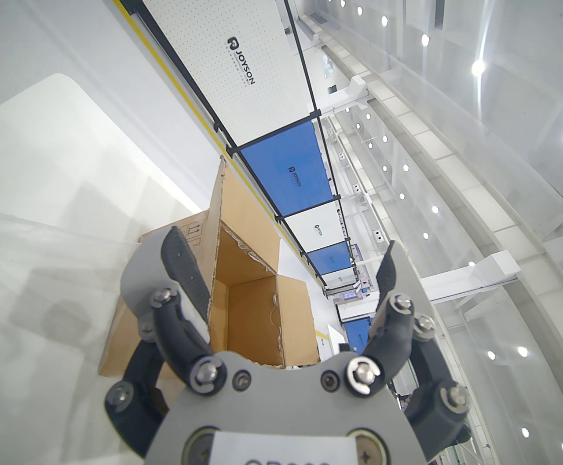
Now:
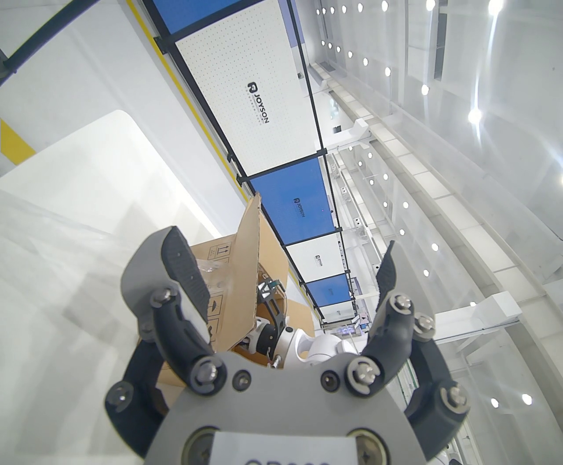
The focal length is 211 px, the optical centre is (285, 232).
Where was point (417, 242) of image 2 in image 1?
[417, 206]
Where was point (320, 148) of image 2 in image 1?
[313, 110]
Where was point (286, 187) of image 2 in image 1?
[279, 155]
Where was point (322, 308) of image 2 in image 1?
[324, 276]
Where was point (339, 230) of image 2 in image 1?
[338, 197]
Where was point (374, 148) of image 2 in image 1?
[372, 108]
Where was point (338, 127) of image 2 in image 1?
[334, 87]
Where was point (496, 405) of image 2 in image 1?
[493, 357]
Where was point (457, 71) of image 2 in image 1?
[458, 19]
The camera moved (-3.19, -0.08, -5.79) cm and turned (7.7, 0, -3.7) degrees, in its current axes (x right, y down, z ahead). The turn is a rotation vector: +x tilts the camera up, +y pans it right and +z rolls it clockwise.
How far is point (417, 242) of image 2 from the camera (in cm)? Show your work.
In image 1: (417, 206)
Lens distortion: small
Corrected for the turn = (417, 206) rotated by (-7.7, 0, 3.7) degrees = (417, 243)
Parallax in y = 243 - 242 = 1 px, too small to triangulate
Depth ≈ 588.6 cm
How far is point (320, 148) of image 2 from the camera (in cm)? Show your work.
In image 1: (313, 110)
Lens distortion: small
Corrected for the turn = (313, 110) rotated by (-7.7, 0, 3.7) degrees = (318, 147)
Parallax in x = 318 - 320 = -2 px, too small to triangulate
Depth ≈ 244.6 cm
